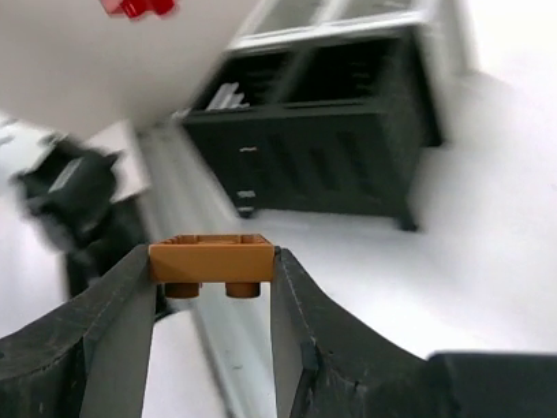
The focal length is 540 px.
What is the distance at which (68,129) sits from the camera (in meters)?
0.759

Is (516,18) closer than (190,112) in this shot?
No

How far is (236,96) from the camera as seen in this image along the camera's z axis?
1.707ft

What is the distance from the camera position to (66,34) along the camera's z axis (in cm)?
68.9

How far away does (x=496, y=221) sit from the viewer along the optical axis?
0.432 metres

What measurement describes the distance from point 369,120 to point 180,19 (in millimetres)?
455

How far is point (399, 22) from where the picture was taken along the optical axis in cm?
43.2

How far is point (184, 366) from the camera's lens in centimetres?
44.5

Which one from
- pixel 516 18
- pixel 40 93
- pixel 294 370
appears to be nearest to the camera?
pixel 294 370

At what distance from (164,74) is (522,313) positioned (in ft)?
1.889

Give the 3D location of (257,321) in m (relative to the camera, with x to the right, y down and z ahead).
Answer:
(-0.019, 0.096, 0.463)

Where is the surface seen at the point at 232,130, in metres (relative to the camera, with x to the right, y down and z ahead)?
(-0.038, -0.065, 0.441)

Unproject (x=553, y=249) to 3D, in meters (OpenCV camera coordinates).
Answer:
(0.196, 0.028, 0.399)

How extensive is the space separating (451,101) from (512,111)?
0.060m

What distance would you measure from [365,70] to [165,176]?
31.8 cm

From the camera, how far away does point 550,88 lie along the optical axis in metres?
0.505

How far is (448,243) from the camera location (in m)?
0.435

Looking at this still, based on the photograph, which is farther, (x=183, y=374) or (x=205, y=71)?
(x=205, y=71)

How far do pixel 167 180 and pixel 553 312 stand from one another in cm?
45.0

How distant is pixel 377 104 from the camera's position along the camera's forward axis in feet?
1.227

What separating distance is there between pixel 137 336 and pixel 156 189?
56.6cm

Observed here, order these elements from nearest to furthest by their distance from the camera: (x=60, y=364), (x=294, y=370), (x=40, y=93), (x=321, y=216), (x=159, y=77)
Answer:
(x=60, y=364) → (x=294, y=370) → (x=321, y=216) → (x=40, y=93) → (x=159, y=77)

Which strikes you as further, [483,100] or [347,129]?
[483,100]
